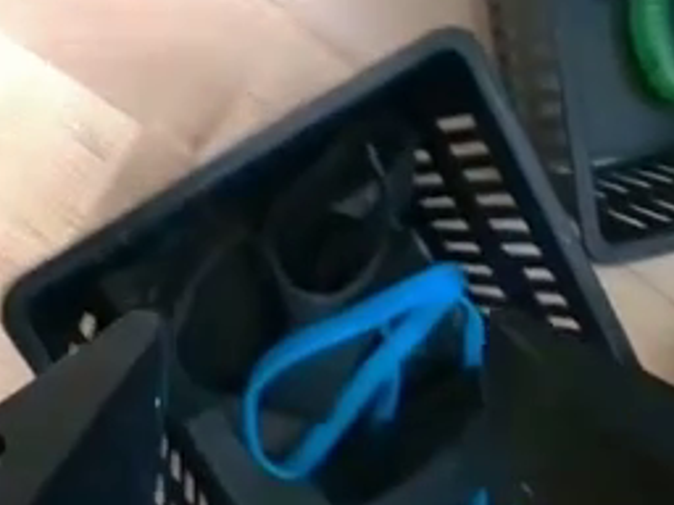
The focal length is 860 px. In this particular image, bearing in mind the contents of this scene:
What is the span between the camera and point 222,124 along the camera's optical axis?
0.221m

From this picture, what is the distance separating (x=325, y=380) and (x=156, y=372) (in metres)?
0.125

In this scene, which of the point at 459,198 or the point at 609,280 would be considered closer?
the point at 459,198

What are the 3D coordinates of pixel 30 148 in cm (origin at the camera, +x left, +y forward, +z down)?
(7.7, 20.6, -2.6)

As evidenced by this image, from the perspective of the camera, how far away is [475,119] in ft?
0.632

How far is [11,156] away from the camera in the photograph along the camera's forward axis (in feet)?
0.672

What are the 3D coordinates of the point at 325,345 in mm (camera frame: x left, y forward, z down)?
(3, 212, 23)

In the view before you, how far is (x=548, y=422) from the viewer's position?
9.1 cm

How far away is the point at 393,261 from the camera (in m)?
0.227

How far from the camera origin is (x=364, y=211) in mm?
215

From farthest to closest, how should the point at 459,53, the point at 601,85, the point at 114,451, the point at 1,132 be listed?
the point at 601,85, the point at 1,132, the point at 459,53, the point at 114,451

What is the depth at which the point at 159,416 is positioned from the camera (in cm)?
9.9

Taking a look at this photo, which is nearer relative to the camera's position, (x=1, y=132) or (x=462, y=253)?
(x=1, y=132)

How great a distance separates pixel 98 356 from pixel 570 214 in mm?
138

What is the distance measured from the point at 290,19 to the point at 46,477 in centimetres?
17.9

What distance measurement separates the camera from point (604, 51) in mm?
251

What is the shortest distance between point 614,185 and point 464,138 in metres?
0.060

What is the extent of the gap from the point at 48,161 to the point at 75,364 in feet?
0.444

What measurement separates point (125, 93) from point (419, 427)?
0.117m

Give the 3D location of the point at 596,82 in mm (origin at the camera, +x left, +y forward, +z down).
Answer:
(-74, 251, -49)

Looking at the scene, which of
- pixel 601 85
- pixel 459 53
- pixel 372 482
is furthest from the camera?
pixel 601 85

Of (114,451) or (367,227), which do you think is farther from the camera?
(367,227)

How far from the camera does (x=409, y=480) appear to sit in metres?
0.229
